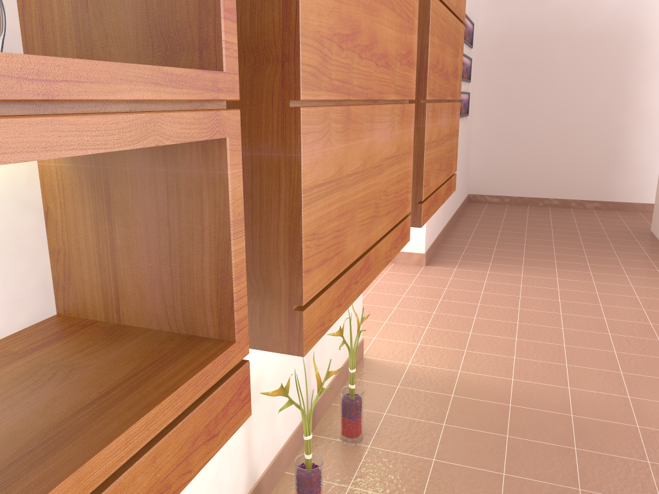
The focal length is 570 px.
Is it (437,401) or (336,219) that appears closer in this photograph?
(336,219)

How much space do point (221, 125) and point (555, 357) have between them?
258 centimetres

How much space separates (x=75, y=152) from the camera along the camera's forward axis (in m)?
0.46

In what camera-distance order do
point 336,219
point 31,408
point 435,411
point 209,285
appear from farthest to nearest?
1. point 435,411
2. point 336,219
3. point 209,285
4. point 31,408

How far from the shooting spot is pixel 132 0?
2.24 feet

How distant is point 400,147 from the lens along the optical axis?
1.58 m

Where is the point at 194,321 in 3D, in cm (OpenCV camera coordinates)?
(-18, 10, 77)

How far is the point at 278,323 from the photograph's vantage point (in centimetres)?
100

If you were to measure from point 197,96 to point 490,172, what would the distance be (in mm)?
6703

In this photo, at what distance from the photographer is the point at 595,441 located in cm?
213

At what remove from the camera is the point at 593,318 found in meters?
3.33

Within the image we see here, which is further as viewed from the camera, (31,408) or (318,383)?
(318,383)

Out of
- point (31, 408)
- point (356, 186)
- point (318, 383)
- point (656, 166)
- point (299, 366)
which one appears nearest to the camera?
point (31, 408)

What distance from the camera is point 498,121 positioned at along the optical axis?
677cm

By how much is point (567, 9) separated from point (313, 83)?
21.0 ft

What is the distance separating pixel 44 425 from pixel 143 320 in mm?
248

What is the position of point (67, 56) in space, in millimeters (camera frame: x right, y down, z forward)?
(-337, -245, 733)

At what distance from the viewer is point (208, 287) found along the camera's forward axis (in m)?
0.74

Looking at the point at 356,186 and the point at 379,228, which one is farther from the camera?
the point at 379,228

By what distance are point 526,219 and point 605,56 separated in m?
2.02

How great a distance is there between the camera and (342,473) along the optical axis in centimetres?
195

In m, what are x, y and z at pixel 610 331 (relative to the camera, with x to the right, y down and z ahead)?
(1.54, 0.46, 3.14)

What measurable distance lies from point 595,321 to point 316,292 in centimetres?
276
